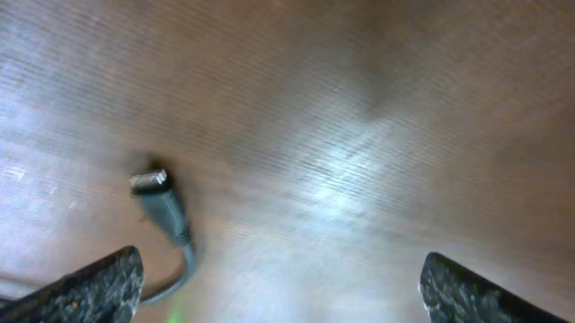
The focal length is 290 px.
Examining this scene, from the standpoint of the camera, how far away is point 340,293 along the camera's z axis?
202mm

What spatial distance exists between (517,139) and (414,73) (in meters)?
0.056

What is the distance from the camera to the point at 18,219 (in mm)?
133

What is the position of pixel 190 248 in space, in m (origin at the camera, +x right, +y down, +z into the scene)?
(-0.050, 0.044, 0.150)

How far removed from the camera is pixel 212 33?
0.262 feet

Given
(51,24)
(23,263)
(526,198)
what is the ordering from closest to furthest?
1. (51,24)
2. (526,198)
3. (23,263)

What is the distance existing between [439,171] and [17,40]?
148 mm

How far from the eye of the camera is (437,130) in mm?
106

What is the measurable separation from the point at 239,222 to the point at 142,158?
5.3cm

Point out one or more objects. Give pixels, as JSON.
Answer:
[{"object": "cable", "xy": [167, 215]}]

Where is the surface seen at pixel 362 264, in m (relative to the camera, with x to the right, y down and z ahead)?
(0.044, 0.061, 0.173)

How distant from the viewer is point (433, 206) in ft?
0.450

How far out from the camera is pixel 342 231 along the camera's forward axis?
0.148 meters

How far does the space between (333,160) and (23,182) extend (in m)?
0.125

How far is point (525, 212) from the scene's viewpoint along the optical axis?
0.143 m

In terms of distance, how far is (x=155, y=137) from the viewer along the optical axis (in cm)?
10.4

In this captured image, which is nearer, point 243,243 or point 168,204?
point 168,204

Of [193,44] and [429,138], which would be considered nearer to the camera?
[193,44]
